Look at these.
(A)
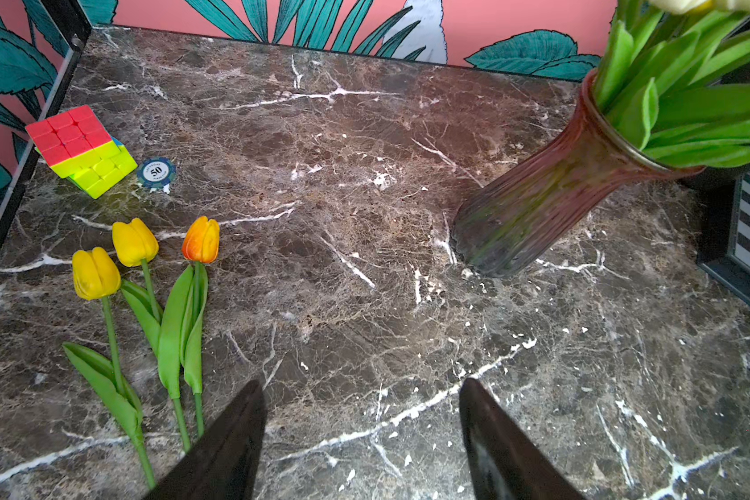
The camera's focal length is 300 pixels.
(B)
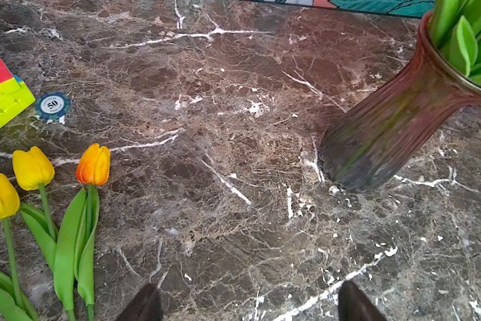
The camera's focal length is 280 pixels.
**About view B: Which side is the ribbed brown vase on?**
Right.

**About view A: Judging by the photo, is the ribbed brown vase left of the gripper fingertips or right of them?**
Right.

